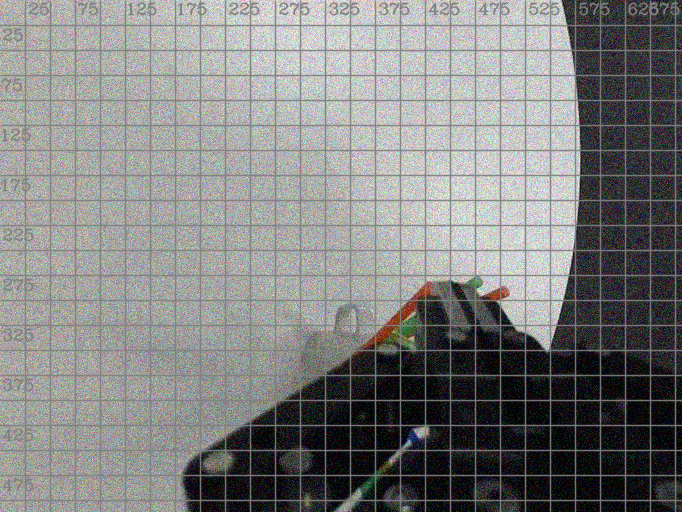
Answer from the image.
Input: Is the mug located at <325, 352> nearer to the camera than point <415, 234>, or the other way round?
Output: The nearer to the camera, of point <415, 234> and the mug located at <325, 352>, is the mug located at <325, 352>.
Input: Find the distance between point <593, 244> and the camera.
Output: Measured from the camera, point <593, 244> is 75.8 inches away.
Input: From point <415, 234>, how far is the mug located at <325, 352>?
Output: The segment joining point <415, 234> and the mug located at <325, 352> has a length of 7.8 inches.
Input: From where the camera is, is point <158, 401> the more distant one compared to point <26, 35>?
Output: Yes.
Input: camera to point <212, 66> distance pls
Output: The distance between the camera and point <212, 66> comes out to 18.3 inches.
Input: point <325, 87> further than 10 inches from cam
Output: Yes.
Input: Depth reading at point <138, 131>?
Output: In camera coordinates, point <138, 131> has a depth of 17.2 inches.
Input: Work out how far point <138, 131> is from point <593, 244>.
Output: distance from point <138, 131> to point <593, 244> is roughly 75.4 inches
